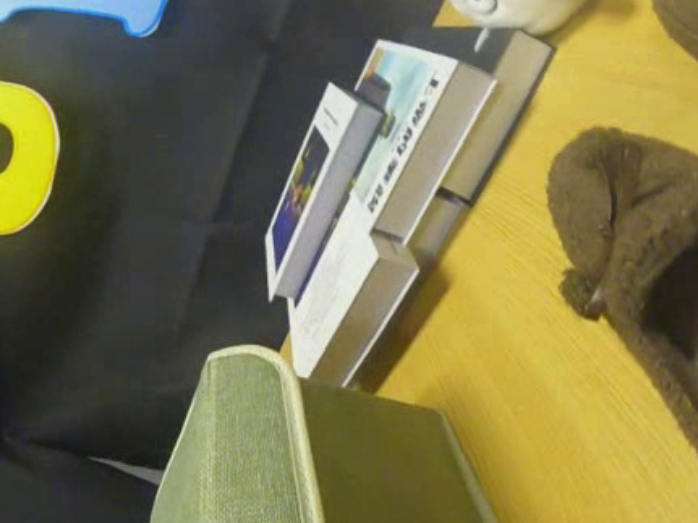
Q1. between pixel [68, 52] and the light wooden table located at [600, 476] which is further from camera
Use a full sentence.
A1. Between pixel [68, 52] and the light wooden table located at [600, 476], the greater distance from the camera belongs to pixel [68, 52].

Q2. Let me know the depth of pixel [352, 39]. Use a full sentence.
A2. The estimated depth of pixel [352, 39] from the camera is 70.1 cm.

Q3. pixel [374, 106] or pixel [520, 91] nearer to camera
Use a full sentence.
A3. Between pixel [520, 91] and pixel [374, 106], the nearer to the camera turns out to be pixel [520, 91].

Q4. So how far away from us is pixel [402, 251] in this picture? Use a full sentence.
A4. The camera is separated from pixel [402, 251] by 40.9 cm.

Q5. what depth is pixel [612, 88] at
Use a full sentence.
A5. The camera is separated from pixel [612, 88] by 30.0 cm.

